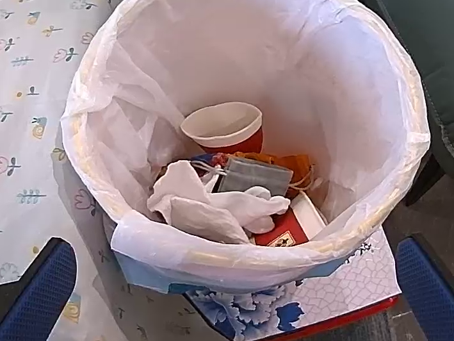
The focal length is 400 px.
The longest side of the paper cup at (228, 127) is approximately 8.8 cm.
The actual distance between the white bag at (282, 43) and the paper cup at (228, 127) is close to 10.7 cm.
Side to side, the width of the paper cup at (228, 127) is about 5.2 cm.
